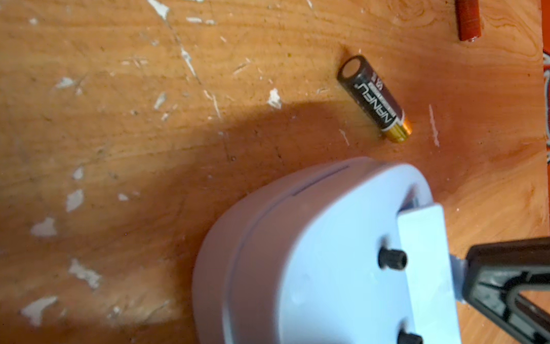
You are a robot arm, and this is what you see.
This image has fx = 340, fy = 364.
Q1. what depth is the point at (x=170, y=82) at
[a] 47.6 cm
[b] 10.2 cm
[c] 28.5 cm
[d] 17.0 cm
A1. [b]

Q2. Estimate depth: the point at (x=252, y=83).
[a] 12.2 cm
[b] 23.3 cm
[c] 85.4 cm
[d] 44.6 cm
A2. [a]

Q3. Which object has the greater depth, the point at (x=240, y=204) or the point at (x=12, y=193)?
[a] the point at (x=240, y=204)
[b] the point at (x=12, y=193)
A3. [a]

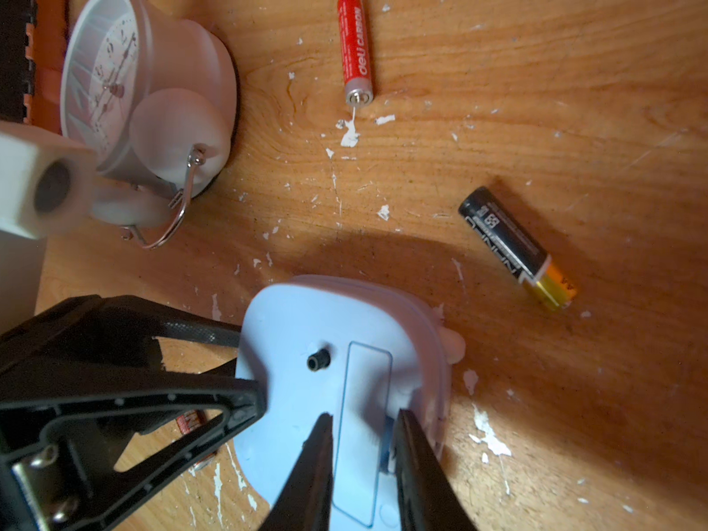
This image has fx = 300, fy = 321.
Q4. what depth is the point at (x=239, y=114) at
[a] 76.9 cm
[b] 19.8 cm
[c] 48.9 cm
[d] 31.1 cm
A4. [b]

Q5. Estimate depth: the point at (x=412, y=257).
[a] 19.5 cm
[b] 13.7 cm
A5. [b]

Q6. Which object has the greater depth, the point at (x=147, y=67) or the point at (x=197, y=237)?
[a] the point at (x=147, y=67)
[b] the point at (x=197, y=237)
A6. [b]

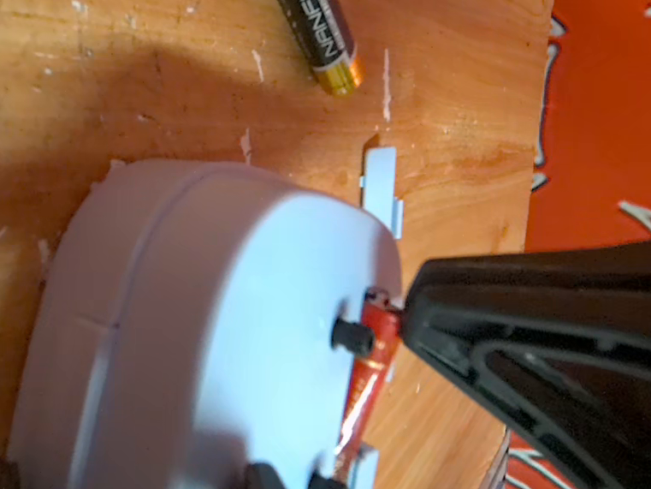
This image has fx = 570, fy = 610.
Q7. what depth is the point at (x=313, y=127) at
[a] 18.9 cm
[b] 44.1 cm
[c] 12.4 cm
[d] 28.9 cm
A7. [a]

Q8. Estimate depth: the point at (x=363, y=251).
[a] 62.2 cm
[b] 28.9 cm
[c] 13.4 cm
[d] 6.2 cm
A8. [c]

Q9. Which object has the greater depth, the point at (x=452, y=36) or the point at (x=168, y=446)?
[a] the point at (x=168, y=446)
[b] the point at (x=452, y=36)
A9. [b]

